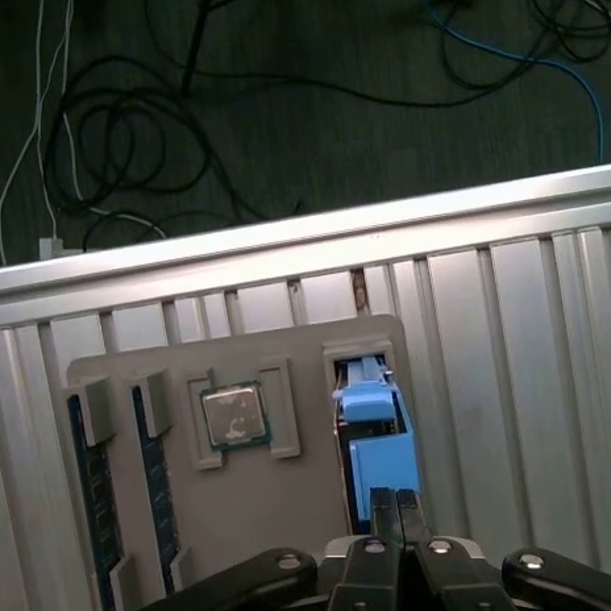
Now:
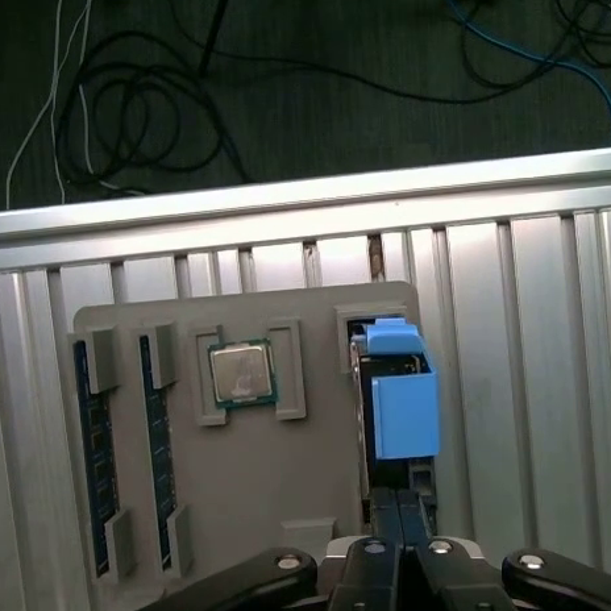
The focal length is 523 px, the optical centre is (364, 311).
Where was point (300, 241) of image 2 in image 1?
[284, 280]
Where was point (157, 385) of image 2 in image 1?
[152, 433]
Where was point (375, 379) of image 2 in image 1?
[353, 444]
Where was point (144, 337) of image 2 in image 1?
[136, 388]
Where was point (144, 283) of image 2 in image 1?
[133, 331]
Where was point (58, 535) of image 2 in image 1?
[66, 583]
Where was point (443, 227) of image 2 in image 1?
[424, 257]
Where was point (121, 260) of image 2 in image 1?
[110, 309]
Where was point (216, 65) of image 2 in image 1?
[198, 84]
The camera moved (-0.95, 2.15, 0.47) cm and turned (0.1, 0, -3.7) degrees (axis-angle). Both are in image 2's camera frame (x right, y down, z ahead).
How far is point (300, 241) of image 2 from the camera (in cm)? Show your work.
Match in image 1: (284, 280)
Lens distortion: small
Without the rotation = (284, 280) rotated by (-0.1, 0, 3.7) degrees = (286, 276)
Shift in y = 276 - 241 = 35 px
Pixels from centre = 276 - 311 = -35 px
Depth = (focal length * move down - pixels from centre * move ahead) / shift = (523 * 2.15 - (-35) * 0.47) / 35 = (1124.45 - (-16.45)) / 35 = 1140.9 / 35 = 32.6 cm
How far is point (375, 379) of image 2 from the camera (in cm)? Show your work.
Match in image 1: (353, 444)
Lens distortion: small
Without the rotation = (353, 444) rotated by (-0.1, 0, 3.7) degrees = (344, 444)
Shift in y = 444 - 379 = 65 px
Pixels from centre = 444 - 311 = 133 px
Depth = (focal length * move down - pixels from centre * move ahead) / shift = (523 * 2.15 - 133 * 0.47) / 65 = (1124.45 - 62.51) / 65 = 1061.94 / 65 = 16.3 cm
